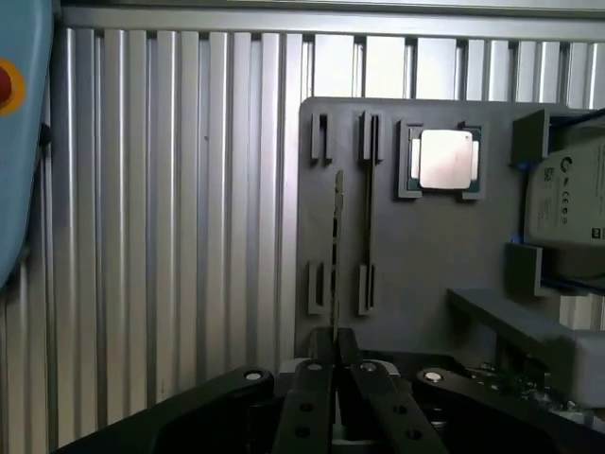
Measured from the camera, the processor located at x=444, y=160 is 26.8 cm away.
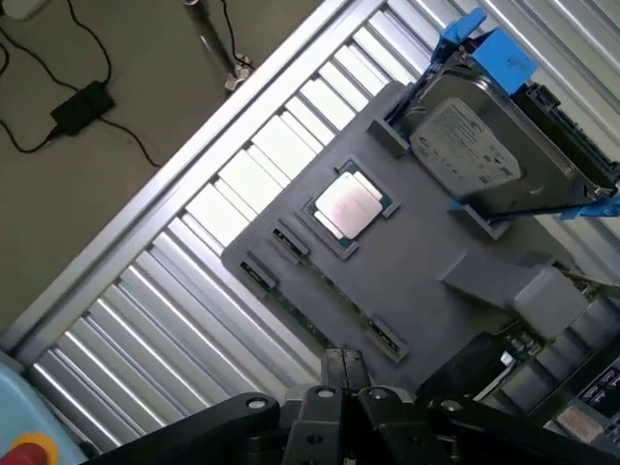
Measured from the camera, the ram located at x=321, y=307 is 34.5 cm away.
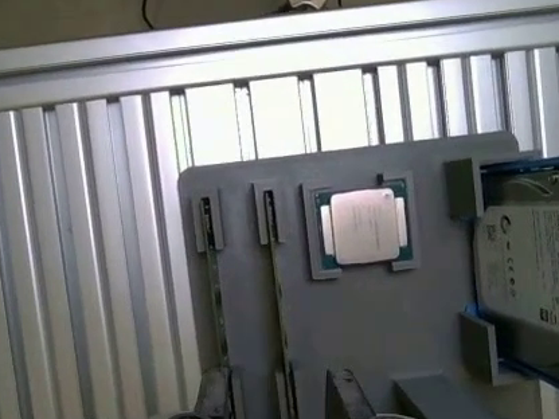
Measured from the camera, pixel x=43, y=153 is 31.9 cm away.
